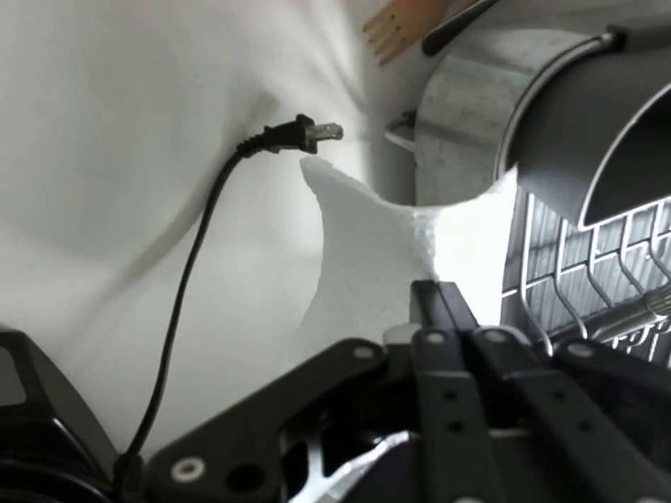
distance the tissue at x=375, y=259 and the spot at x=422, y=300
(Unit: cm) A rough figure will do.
4 cm
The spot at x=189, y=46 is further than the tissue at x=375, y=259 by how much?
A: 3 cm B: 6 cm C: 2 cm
B
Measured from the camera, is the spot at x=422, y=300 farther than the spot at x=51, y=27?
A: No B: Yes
A
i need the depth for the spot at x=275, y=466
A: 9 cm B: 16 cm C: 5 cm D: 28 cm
A
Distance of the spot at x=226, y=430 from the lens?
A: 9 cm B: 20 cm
A
